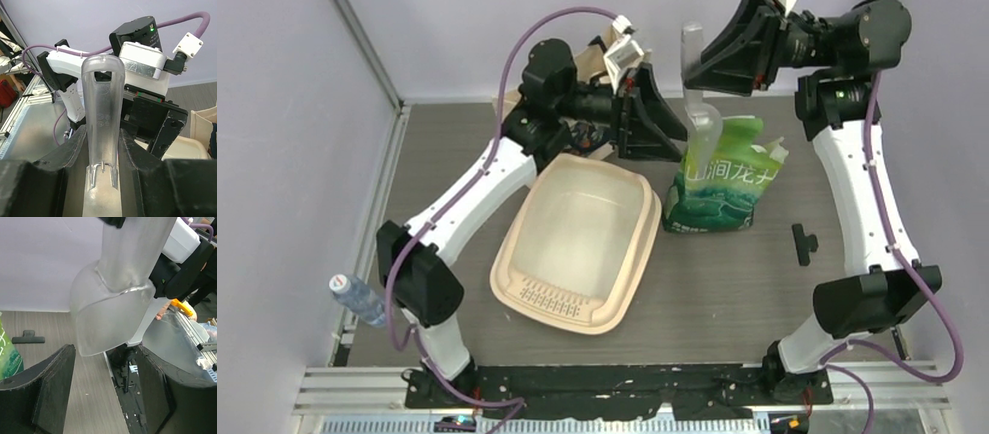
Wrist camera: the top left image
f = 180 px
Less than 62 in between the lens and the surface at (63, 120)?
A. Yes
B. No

A. Yes

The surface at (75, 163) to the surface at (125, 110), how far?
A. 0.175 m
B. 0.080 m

A. 0.175 m

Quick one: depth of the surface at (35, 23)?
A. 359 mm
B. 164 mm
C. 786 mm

C. 786 mm

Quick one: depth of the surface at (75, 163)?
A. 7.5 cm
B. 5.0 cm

A. 7.5 cm

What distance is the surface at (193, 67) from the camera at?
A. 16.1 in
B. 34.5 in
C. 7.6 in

B. 34.5 in

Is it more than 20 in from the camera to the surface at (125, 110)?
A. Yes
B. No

B. No

